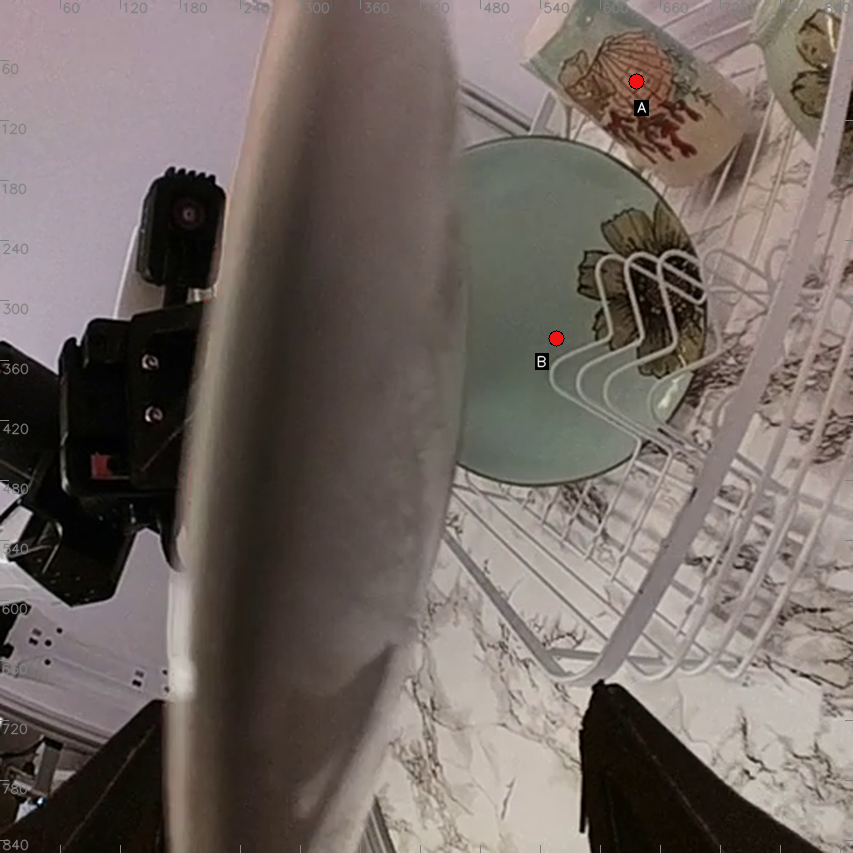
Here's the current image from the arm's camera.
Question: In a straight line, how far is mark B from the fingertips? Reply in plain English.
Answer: I'd put it at 28.4 cm.

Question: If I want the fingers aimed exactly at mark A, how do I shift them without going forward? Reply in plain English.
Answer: Adjust 16.1 cm to the right and 13.8 cm up.

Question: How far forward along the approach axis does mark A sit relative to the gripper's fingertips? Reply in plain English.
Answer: 30.7 cm forward.

